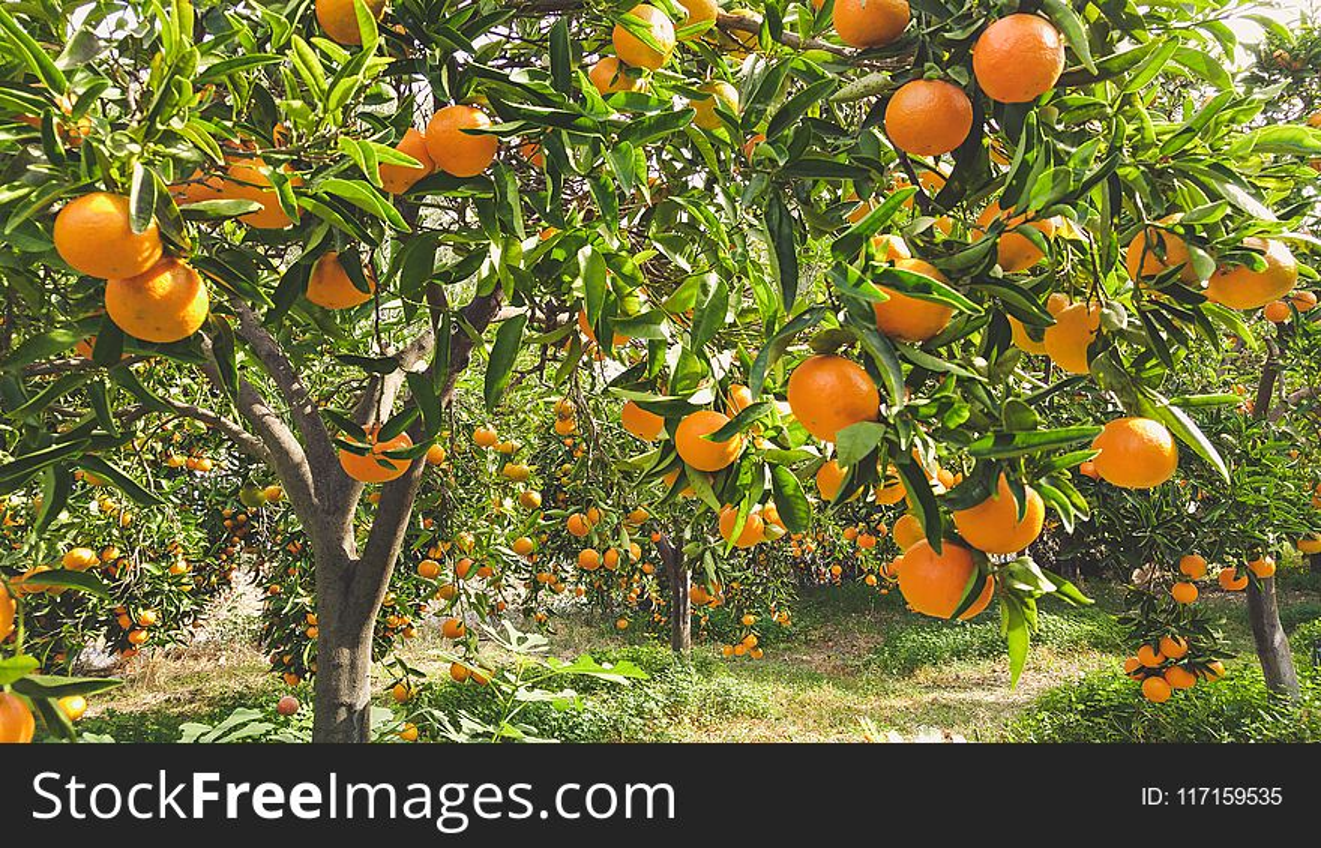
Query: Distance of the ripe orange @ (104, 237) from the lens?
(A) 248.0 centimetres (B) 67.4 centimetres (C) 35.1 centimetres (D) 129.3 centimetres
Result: B
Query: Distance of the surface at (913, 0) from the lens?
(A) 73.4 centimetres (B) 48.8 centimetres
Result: A
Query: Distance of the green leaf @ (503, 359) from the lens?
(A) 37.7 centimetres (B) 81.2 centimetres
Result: B
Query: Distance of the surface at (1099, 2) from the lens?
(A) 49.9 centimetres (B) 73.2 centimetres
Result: B
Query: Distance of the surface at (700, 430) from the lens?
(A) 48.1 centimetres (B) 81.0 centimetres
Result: B
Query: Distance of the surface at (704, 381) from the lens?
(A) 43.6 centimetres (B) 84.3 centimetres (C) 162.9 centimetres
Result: B
